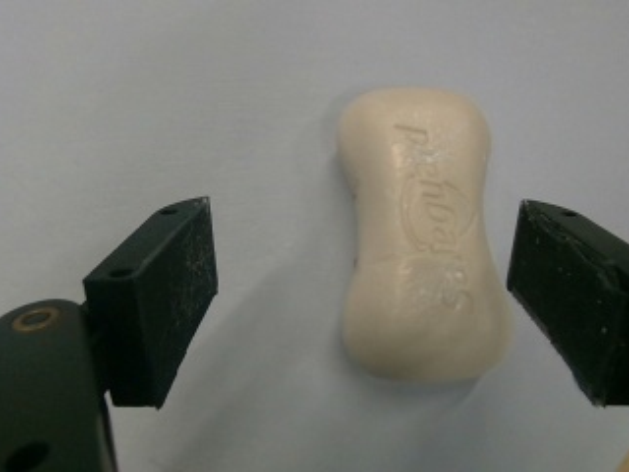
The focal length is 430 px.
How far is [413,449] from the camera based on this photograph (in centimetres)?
13.8

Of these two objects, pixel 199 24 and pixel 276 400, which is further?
pixel 199 24

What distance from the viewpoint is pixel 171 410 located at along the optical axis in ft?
0.456

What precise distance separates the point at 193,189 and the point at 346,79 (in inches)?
2.89

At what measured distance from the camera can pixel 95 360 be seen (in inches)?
2.65

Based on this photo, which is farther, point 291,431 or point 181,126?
point 181,126

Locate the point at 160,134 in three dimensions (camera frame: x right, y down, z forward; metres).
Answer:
(-0.057, -0.038, 0.161)

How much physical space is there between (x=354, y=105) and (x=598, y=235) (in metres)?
0.084

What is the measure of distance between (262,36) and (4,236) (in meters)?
0.119

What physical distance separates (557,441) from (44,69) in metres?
0.228

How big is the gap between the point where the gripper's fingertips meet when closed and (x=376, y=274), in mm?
26

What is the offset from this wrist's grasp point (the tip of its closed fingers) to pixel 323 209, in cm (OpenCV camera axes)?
(-0.7, -0.5, 4.9)

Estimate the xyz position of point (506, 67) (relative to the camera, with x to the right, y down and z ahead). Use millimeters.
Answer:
(79, -70, 172)

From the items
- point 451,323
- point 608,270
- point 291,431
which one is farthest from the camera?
point 291,431

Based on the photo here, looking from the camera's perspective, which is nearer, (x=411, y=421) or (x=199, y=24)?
(x=411, y=421)

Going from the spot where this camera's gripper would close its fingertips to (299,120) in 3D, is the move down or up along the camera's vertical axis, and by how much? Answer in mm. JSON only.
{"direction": "up", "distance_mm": 40}

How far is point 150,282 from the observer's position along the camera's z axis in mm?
77

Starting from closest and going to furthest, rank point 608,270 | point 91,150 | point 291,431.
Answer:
point 608,270, point 291,431, point 91,150

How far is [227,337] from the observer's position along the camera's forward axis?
0.475 feet

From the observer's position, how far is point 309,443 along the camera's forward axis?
13.8 cm

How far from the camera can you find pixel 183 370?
142 millimetres

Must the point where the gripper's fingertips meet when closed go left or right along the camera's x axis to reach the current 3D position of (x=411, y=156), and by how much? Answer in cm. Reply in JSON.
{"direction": "right", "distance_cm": 1.9}

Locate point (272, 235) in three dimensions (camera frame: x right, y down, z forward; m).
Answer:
(-0.015, 0.000, 0.154)

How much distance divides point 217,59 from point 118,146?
0.050 meters

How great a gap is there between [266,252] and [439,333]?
65 mm

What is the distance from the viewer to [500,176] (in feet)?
0.529

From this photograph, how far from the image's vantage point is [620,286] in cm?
7.1
